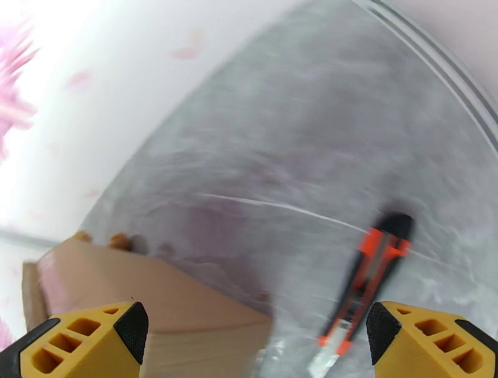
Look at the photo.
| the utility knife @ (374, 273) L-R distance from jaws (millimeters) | 100 to the right |
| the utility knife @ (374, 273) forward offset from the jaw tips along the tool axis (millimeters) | 88 |
